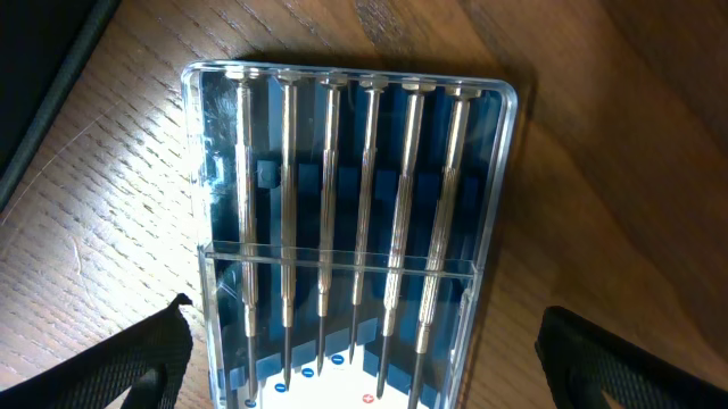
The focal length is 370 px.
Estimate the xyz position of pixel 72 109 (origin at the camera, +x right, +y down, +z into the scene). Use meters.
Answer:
(-0.076, -0.024, 0.096)

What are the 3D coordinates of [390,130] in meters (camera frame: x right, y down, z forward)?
(0.008, -0.018, 0.093)

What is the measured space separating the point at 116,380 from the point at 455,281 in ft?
0.277

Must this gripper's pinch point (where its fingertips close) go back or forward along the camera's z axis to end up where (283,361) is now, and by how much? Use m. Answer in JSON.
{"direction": "forward", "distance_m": 0.024}

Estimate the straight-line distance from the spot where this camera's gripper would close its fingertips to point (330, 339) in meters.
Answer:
0.024

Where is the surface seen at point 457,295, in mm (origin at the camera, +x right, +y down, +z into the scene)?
(29, 28, 110)

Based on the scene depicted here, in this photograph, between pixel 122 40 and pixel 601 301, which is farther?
pixel 601 301

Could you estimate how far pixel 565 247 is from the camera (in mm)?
104

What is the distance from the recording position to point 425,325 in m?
0.113

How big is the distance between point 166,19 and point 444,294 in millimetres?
103

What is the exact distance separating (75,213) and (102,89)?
3.9 cm

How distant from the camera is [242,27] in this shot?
0.087 meters

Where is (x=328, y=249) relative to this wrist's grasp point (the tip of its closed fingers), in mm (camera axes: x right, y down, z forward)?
(-9, -22, 9)

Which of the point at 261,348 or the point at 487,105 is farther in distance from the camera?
the point at 261,348

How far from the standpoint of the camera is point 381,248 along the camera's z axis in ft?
0.339

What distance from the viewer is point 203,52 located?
0.294 feet

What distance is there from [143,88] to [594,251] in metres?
0.130

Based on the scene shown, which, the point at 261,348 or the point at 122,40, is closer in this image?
the point at 122,40

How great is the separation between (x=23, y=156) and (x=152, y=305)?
0.055m

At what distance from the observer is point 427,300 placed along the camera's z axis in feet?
0.361

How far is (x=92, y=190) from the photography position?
0.104 m

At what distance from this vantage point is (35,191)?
0.343 ft

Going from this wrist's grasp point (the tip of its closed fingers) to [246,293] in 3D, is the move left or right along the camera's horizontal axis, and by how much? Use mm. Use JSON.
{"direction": "left", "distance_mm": 34}

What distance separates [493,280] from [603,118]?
52mm

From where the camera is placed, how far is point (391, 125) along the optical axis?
9.2cm
